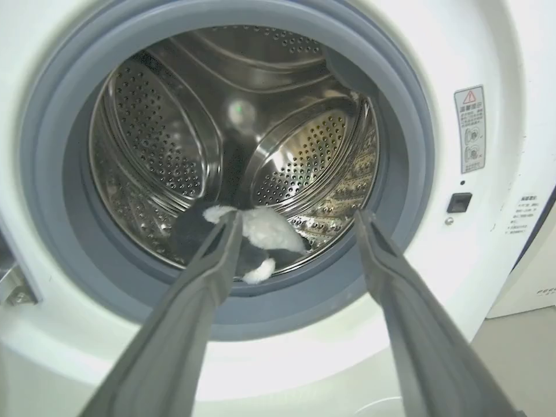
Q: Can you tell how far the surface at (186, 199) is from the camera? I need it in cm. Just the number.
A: 66.1
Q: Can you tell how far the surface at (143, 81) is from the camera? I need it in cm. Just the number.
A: 54.2
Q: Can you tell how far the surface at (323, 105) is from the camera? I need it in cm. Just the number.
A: 58.8
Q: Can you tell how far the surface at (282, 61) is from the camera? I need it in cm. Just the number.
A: 52.6
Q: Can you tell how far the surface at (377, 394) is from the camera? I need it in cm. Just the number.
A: 41.1
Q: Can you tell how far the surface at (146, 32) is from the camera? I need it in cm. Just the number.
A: 17.4
